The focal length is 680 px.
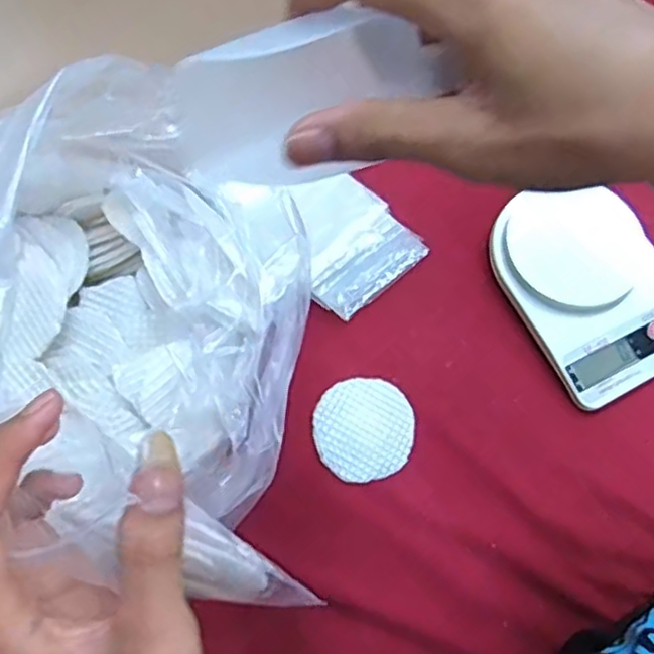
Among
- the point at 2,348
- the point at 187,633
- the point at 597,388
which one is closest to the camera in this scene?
the point at 187,633

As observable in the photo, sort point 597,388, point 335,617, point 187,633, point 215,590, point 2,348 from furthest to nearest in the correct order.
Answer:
point 597,388 > point 335,617 > point 2,348 > point 215,590 > point 187,633

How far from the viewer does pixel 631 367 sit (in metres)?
0.534

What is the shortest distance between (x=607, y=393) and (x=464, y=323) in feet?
0.408

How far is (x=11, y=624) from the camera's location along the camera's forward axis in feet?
0.685

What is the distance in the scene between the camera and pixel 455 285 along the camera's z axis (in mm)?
564

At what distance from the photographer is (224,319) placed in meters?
0.400

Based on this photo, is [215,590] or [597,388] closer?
[215,590]

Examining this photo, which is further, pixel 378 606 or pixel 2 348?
pixel 378 606

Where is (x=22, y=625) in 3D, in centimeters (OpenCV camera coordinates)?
(-9.2, 9.0, 21.1)

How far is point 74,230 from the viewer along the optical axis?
1.513 ft

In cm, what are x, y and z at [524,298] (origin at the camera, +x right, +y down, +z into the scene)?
(16.2, -2.3, 54.8)

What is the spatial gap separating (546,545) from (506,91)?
404 millimetres

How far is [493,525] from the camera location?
508 millimetres

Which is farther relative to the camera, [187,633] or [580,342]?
[580,342]

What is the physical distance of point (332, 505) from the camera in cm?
51.7

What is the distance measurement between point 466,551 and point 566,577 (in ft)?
0.247

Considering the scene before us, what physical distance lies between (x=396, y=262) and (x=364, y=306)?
46mm

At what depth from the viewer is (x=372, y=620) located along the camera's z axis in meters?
0.485

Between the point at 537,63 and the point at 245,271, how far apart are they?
0.244 metres

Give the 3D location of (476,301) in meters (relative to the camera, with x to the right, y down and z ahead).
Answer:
(0.125, -0.021, 0.563)

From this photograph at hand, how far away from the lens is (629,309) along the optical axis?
0.528m

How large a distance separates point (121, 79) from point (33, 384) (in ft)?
0.624
